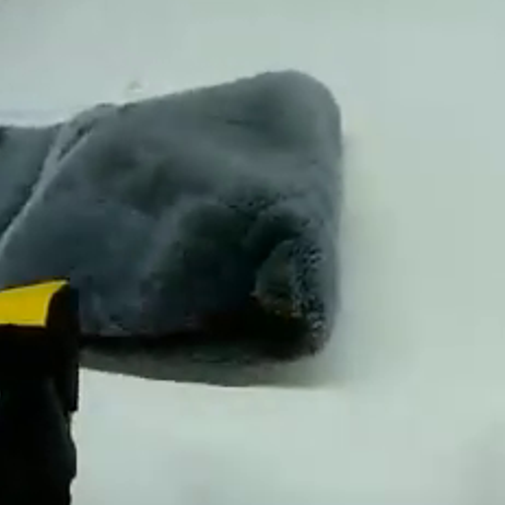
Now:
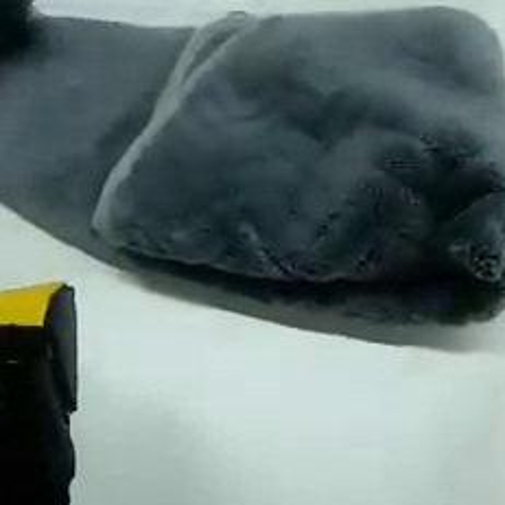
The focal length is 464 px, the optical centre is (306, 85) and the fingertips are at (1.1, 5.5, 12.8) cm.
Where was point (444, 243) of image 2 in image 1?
[250, 289]
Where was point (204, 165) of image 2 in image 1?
[58, 244]
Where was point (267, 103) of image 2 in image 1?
[111, 184]
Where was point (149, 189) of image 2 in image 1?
[16, 270]
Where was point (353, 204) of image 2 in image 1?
[171, 264]
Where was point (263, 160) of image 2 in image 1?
[103, 234]
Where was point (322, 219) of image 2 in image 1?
[147, 280]
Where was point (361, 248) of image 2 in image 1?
[183, 301]
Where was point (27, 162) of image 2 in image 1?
out of view
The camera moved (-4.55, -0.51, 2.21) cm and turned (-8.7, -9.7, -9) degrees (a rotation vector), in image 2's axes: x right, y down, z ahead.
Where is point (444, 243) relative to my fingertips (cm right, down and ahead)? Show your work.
Match in image 1: (250, 289)
Lens distortion: too large to triangulate
Depth ~ 13.3 cm
Right of the camera ~ 4.3 cm
Down from the camera ~ 4.9 cm
Offset = (right, down, depth) - fingertips = (4.3, 4.9, 13.3) - (1.1, 5.5, 12.8) = (3.2, -0.6, 0.5) cm
If I closed now, would that point be between the fingertips? maybe
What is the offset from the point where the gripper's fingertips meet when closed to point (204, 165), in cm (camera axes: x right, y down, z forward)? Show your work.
Match in image 1: (58, 244)
Lens distortion: too large to triangulate
Depth ~ 17.4 cm
Right of the camera = (x - centre x) * depth / focal length = (204 - 306) * 17.4 / 464 = -3.8 cm
Down from the camera = (y - centre y) * depth / focal length = (165 - 85) * 17.4 / 464 = 3.0 cm
Offset = (right, down, depth) - fingertips = (-3.8, 3.0, 17.4) - (1.1, 5.5, 12.8) = (-4.9, -2.5, 4.6) cm
If I closed now, would that point be between the fingertips? no
